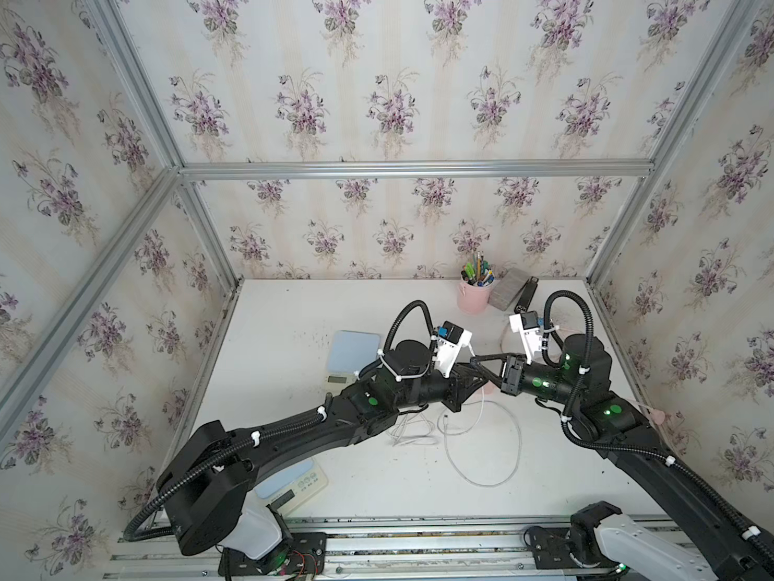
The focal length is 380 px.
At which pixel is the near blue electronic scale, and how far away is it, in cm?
(292, 488), 80.3 cm
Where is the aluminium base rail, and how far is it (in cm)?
(368, 562), 73.4 cm
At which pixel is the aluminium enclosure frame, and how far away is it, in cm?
(181, 174), 93.1 cm
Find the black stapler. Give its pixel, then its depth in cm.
(529, 288), 118.8 cm
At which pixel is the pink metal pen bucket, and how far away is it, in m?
(473, 300), 1.110 m
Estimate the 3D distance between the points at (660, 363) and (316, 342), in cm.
91.8
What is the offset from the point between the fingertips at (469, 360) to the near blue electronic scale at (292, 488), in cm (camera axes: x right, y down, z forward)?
-35.9, 28.0, 8.8
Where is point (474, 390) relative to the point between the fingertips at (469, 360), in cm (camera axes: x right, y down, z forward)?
0.4, 5.2, -2.0
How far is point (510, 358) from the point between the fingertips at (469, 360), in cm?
8.4
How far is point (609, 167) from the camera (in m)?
0.963
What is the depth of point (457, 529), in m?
0.775
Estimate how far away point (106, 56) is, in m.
0.737
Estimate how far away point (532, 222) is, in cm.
112.1
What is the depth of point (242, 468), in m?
0.423
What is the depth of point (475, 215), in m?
1.100
